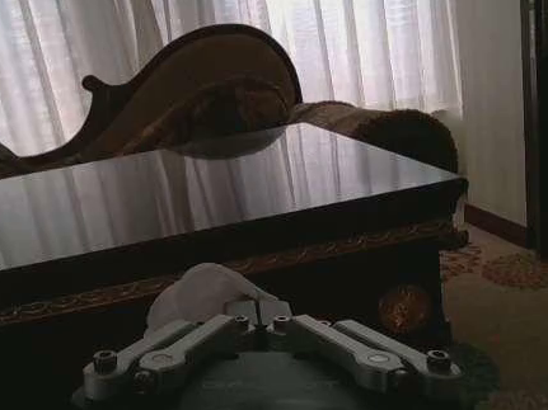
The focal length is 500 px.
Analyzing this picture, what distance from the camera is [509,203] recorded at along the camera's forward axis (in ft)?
7.063

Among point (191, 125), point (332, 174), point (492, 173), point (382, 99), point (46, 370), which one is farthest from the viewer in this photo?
point (382, 99)

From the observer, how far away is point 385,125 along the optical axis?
3.968 feet

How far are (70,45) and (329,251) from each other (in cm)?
235.0

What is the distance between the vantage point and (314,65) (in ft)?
8.572

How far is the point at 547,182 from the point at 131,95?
1595 millimetres

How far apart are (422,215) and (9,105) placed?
245.8cm

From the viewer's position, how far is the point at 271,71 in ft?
6.273

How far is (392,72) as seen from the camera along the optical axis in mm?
2697

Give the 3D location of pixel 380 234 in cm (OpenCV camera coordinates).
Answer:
(8.0, 2.2, 38.4)

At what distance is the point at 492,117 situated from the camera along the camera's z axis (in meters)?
2.135

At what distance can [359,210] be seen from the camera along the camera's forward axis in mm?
378

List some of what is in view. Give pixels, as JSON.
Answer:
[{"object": "white wad", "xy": [200, 291]}]

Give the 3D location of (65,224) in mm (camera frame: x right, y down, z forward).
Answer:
(-178, 16, 411)

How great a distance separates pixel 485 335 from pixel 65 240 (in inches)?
58.66

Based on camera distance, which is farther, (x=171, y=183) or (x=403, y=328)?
(x=171, y=183)

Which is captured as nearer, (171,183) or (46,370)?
(46,370)

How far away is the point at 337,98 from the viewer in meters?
2.662
